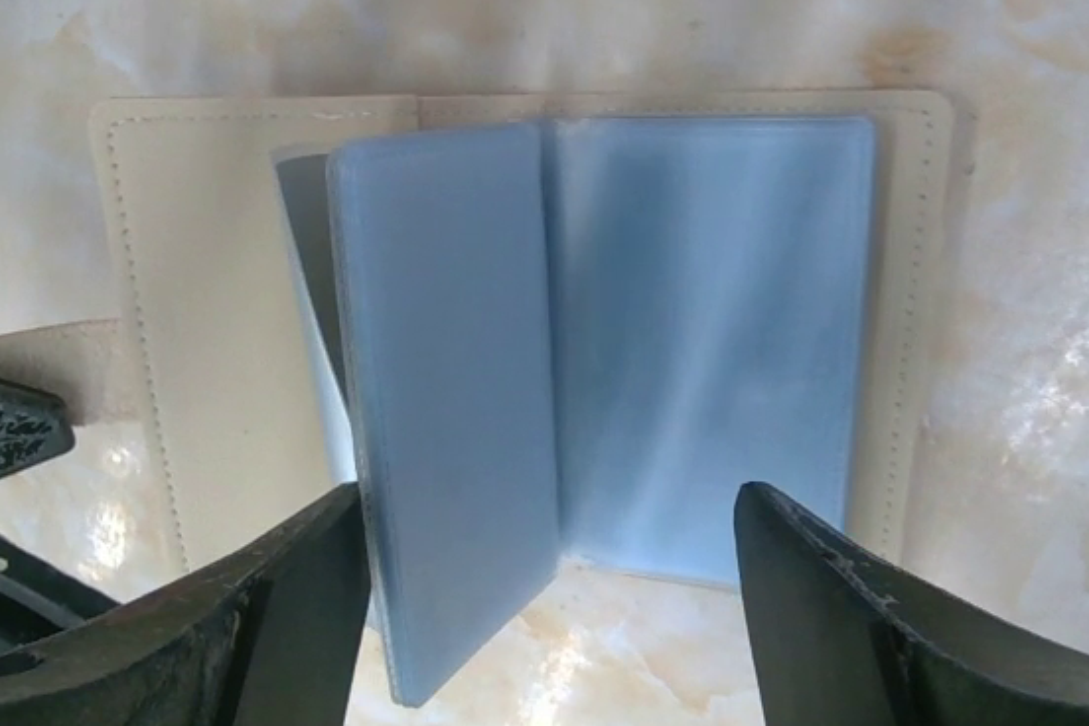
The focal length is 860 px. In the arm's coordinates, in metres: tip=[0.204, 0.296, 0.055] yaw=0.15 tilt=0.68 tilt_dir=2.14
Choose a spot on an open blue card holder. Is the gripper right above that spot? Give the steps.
Open blue card holder: pixel (608, 356)
Where the gripper would land: (605, 442)
Offset right in the image ≈ 0.001 m
Offset up in the image ≈ 0.018 m
Image right, in the arm's axes = (cos(yaw), sin(yaw)) = (cos(0.15), sin(0.15)) = (0.989, 0.149)
Image up, in the arm's axes = (-sin(yaw), cos(yaw)) = (-0.149, 0.989)
Move = offset right · image right + offset up · image up = 0.001 · (0.989, 0.149) + 0.018 · (-0.149, 0.989) = (-0.002, 0.018) m
Target = tip + move = (0.204, 0.296) + (-0.002, 0.018) = (0.202, 0.314) m
Length of the move = √((-0.002)² + 0.018²) = 0.018 m
Lined up (within 0.02 m)? 0.018 < 0.02, so yes
